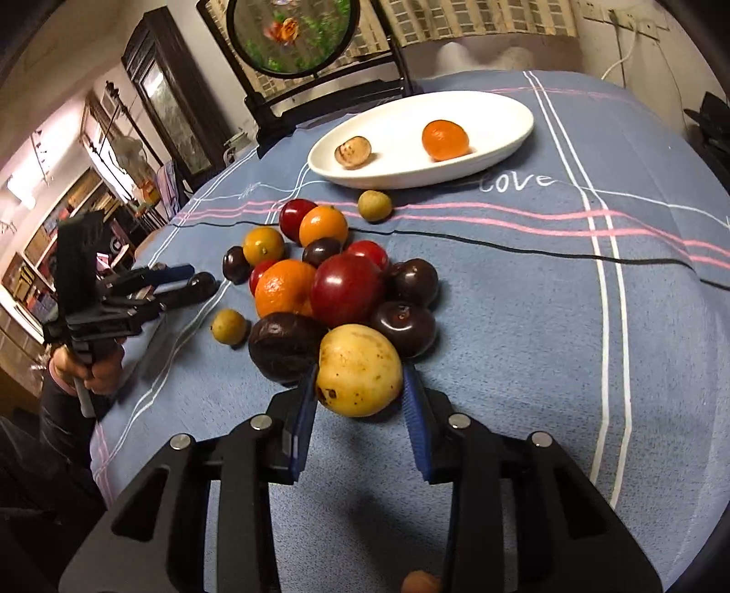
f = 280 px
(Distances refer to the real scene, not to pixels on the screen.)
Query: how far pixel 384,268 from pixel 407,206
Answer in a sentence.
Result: The distance is about 8.0 centimeters.
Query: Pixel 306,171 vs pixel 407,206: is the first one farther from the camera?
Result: Yes
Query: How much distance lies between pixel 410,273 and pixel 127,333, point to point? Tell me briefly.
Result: About 21.2 centimeters.
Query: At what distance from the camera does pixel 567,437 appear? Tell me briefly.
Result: Maybe 8.3 centimeters.
